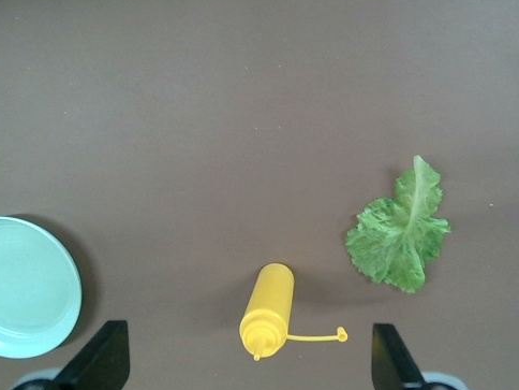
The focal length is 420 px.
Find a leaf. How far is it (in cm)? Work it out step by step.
Position in the image: (397, 237)
Opposite edges: (365, 275), (441, 198)
Apparent size = √((441 − 365)² + (275 − 198)²) = 108 px
True size ≈ 13.5 cm
Depth = focal length × true size ÷ apparent size = 420 × 13.5 ÷ 108 = 52.5 cm
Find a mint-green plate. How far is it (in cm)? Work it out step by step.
Position in the image: (8, 282)
Opposite edges: (8, 217), (8, 357)
Apparent size = 357 − 217 = 140 px
True size ≈ 19.5 cm
Depth = focal length × true size ÷ apparent size = 420 × 19.5 ÷ 140 = 58.5 cm
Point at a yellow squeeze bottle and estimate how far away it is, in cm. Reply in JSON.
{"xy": [265, 321], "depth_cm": 39.9}
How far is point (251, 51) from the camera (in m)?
0.499
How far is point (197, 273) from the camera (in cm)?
54.9
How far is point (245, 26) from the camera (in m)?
0.495
